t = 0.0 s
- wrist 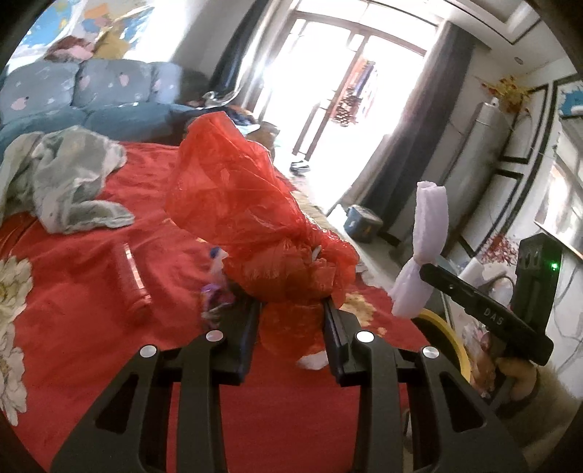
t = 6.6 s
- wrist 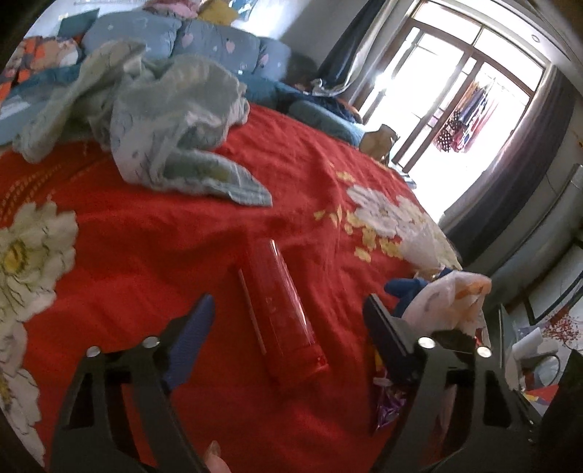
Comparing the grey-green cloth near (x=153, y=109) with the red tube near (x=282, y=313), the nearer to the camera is the red tube.
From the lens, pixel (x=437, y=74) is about 5 feet away.
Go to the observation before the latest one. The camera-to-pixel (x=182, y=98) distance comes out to 7 feet.
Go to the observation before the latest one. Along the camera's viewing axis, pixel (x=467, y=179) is 5 feet out.
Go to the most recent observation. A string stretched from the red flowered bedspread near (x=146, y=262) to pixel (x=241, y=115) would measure 1 foot.
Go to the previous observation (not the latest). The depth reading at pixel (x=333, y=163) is 9 feet.
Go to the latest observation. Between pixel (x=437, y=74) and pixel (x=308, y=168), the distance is 9 feet.
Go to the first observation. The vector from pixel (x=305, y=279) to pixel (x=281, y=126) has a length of 9 feet.
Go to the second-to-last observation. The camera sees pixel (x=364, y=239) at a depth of 6 feet.
